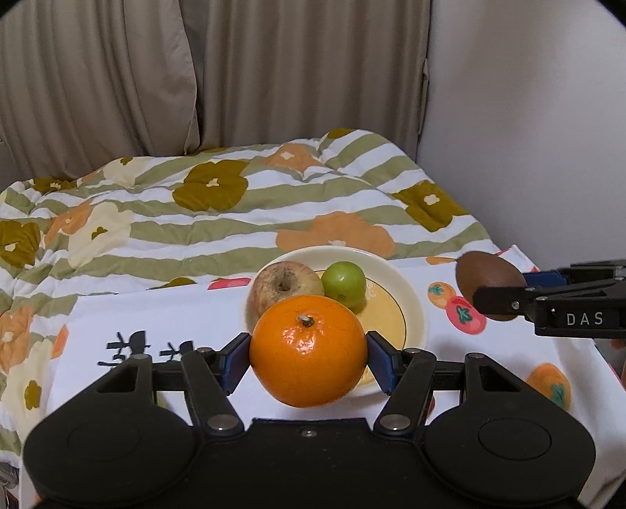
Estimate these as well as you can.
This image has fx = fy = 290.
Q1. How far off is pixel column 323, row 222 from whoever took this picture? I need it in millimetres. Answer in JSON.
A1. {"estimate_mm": 768}

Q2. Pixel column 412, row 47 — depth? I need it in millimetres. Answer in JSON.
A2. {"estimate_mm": 973}

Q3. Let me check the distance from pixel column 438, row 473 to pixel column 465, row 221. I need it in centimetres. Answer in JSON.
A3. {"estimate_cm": 81.6}

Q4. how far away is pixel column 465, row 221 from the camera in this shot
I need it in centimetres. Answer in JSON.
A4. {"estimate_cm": 72.4}

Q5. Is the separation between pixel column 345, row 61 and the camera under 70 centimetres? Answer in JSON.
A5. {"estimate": false}

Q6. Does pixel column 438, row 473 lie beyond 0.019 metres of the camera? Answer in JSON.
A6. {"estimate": true}

